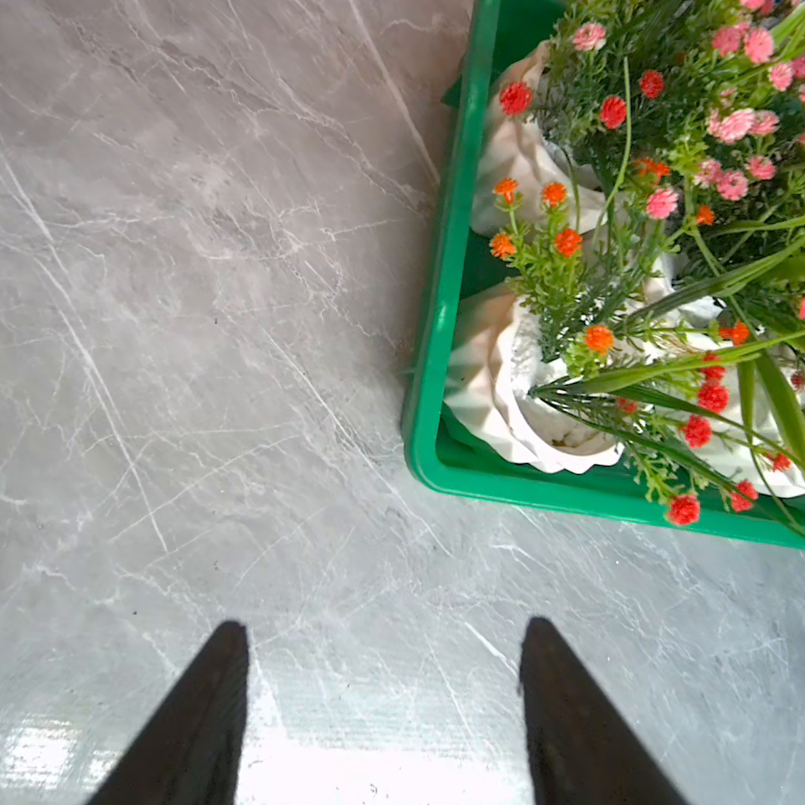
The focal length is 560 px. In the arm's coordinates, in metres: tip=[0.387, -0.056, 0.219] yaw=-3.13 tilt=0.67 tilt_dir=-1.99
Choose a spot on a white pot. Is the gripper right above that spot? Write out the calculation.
White pot: at (497, 366)
Where the gripper would land: (266, 490)
Offset right in the image ~ 0.089 m
Offset up in the image ~ 0.055 m
Image right, in the arm's axes = (cos(yaw), sin(yaw)) = (cos(-3.13), sin(-3.13)) = (-1.000, -0.012)
Image up, in the arm's axes = (-sin(yaw), cos(yaw)) = (0.012, -1.000)
Move = offset right * image right + offset up * image up = 0.089 * (-1.000, -0.012) + 0.055 * (0.012, -1.000) = (-0.088, -0.056) m
Target = tip + move = (0.387, -0.056) + (-0.088, -0.056) = (0.299, -0.112) m
Distance to move = sqrt((-0.088)**2 + (-0.056)**2) = 0.104 m
Lined up (within 0.02 m)? 0.104 >= 0.02, so no
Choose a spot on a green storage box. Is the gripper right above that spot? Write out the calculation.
Green storage box: at (519, 7)
Where the gripper would land: (266, 490)
Offset right in the image ~ 0.119 m
Offset up in the image ~ 0.234 m
Image right, in the arm's axes = (cos(yaw), sin(yaw)) = (cos(-3.13), sin(-3.13)) = (-1.000, -0.012)
Image up, in the arm's axes = (-sin(yaw), cos(yaw)) = (0.012, -1.000)
Move = offset right * image right + offset up * image up = 0.119 * (-1.000, -0.012) + 0.234 * (0.012, -1.000) = (-0.116, -0.235) m
Target = tip + move = (0.387, -0.056) + (-0.116, -0.235) = (0.271, -0.291) m
Distance to move = sqrt((-0.116)**2 + (-0.235)**2) = 0.262 m
Lined up (within 0.02 m)? 0.262 >= 0.02, so no
